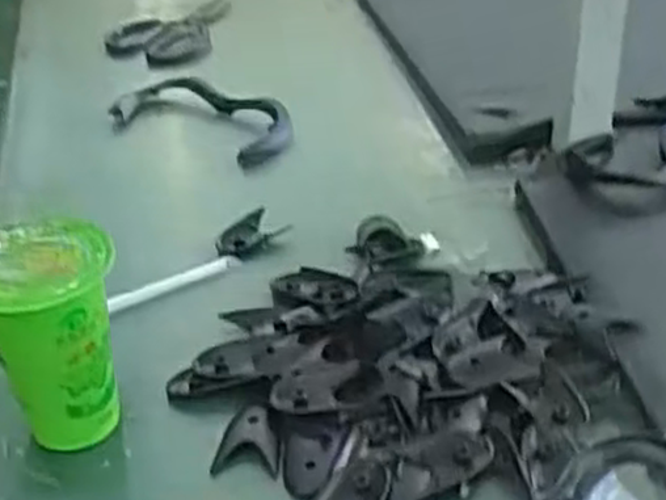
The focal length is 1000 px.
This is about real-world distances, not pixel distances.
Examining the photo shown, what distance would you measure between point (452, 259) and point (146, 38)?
506mm

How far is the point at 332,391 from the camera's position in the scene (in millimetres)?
655

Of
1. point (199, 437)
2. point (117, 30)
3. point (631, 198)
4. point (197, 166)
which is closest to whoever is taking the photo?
point (199, 437)

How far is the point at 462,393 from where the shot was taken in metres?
0.646

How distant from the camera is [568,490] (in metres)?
0.528

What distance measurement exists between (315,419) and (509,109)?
0.421 metres

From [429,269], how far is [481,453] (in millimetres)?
184

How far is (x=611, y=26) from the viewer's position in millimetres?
887

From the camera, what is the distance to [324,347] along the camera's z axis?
2.262ft

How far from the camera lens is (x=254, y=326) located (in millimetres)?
722

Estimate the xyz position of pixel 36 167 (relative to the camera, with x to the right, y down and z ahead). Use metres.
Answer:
(-0.299, -0.083, 1.059)

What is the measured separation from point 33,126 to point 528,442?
2.178 ft

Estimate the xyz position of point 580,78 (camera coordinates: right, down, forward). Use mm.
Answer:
(226, -157, 908)

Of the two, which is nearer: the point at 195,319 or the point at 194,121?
the point at 195,319

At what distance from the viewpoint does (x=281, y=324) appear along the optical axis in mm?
718

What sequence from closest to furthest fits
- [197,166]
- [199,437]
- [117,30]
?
[199,437] → [197,166] → [117,30]

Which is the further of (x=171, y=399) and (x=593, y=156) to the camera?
(x=593, y=156)

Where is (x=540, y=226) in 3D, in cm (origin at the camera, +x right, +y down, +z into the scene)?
(17.0, -1.9, 81.1)

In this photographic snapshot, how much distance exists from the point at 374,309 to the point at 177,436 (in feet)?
0.514

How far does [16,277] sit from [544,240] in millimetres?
404

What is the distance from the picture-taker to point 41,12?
3.938 feet

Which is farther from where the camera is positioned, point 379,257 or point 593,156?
point 593,156

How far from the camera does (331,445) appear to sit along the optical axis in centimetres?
62.3
